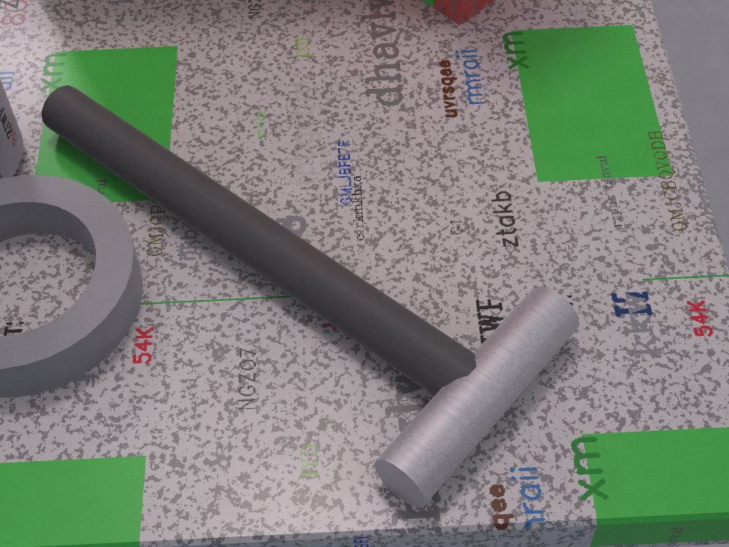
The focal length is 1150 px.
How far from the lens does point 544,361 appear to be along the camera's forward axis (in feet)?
1.624

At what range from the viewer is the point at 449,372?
48.4 cm

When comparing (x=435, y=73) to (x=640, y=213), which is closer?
(x=640, y=213)

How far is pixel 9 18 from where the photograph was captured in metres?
0.658

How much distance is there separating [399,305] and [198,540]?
13.1cm

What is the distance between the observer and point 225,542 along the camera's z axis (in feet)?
1.536

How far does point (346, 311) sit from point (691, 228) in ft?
0.584

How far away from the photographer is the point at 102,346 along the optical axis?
1.686 feet

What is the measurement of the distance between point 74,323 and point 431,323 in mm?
160

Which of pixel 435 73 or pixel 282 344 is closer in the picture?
pixel 282 344

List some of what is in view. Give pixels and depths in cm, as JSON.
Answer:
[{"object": "hammer", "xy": [342, 301], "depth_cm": 50.7}]

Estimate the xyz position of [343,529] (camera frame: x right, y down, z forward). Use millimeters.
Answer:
(-9, 104, 469)

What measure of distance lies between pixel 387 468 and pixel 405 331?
0.205ft

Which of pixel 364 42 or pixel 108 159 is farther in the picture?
pixel 364 42

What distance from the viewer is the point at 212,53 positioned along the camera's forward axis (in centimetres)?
63.7

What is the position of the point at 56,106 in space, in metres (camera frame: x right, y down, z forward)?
(-0.156, -0.084, 0.582)

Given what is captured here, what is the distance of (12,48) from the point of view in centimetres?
64.4

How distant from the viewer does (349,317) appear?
0.505 meters
